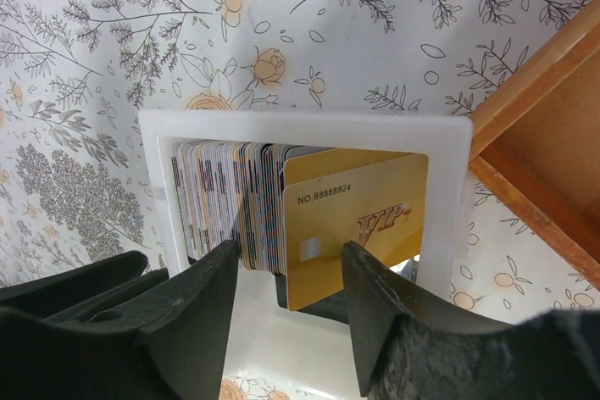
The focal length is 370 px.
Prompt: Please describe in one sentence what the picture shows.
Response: The picture shows dark gripper fingers over a white container filled with a row of cards, including gold ones at the front, on a surface with a floral pattern, with part of a wooden box or tray at the right.

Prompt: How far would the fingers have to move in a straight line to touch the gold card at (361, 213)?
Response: Around 3.2 cm, I'd say.

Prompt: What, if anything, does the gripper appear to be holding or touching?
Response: Possibly a card; contact is unclear.

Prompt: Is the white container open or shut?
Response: The white container is open.

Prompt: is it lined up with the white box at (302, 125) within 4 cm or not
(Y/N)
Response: N

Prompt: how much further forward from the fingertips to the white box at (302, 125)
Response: 1.2 cm ahead.

